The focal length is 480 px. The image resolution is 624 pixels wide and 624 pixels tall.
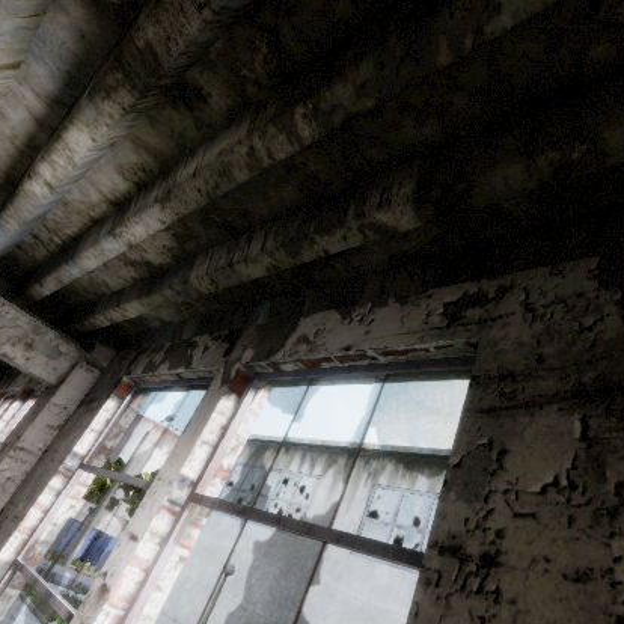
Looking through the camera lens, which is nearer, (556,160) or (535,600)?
(535,600)

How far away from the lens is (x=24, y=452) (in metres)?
4.72

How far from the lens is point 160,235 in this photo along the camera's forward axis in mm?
3270

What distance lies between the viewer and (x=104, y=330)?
530cm

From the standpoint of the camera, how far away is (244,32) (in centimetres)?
178

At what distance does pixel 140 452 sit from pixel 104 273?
76699mm

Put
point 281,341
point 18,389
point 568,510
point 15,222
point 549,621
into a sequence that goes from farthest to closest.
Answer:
1. point 18,389
2. point 15,222
3. point 281,341
4. point 568,510
5. point 549,621

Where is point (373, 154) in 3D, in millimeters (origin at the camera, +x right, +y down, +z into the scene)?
(262, -662, 1983)

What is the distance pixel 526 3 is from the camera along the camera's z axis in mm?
1178

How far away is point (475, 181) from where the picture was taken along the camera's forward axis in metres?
1.68

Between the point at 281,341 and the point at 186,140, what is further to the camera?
the point at 281,341

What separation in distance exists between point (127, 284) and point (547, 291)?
11.2 feet

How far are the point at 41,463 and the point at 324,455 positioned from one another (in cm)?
1363

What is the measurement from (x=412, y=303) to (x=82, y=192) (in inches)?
90.0

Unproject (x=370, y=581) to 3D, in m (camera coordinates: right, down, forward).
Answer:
(1.62, 7.20, 13.06)

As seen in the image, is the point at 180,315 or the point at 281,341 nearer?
the point at 281,341

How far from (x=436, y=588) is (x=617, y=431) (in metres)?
0.68

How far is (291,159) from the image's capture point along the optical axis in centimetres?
220

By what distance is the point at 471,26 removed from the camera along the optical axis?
1.28 m

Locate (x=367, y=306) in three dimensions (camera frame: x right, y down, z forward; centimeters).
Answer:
(30, -3, 257)

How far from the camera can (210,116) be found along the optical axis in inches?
86.8

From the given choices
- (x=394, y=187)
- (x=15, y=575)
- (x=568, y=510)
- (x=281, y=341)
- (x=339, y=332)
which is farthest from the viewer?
(x=15, y=575)

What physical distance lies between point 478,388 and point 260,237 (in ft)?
4.88
